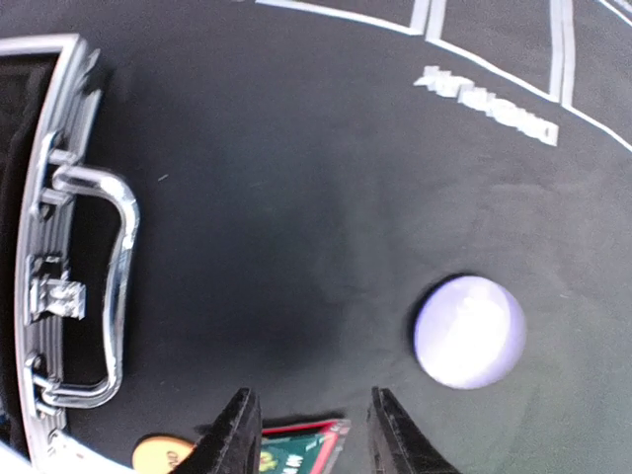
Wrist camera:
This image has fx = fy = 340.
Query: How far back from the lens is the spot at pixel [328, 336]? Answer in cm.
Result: About 13.0 cm
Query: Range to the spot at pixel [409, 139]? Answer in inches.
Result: About 5.0 in
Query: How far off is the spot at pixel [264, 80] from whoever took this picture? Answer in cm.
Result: About 12.6 cm
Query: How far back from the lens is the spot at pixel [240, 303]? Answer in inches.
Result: About 5.1 in
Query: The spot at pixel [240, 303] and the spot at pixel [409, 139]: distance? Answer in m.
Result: About 0.093 m
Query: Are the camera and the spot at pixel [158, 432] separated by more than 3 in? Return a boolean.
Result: True
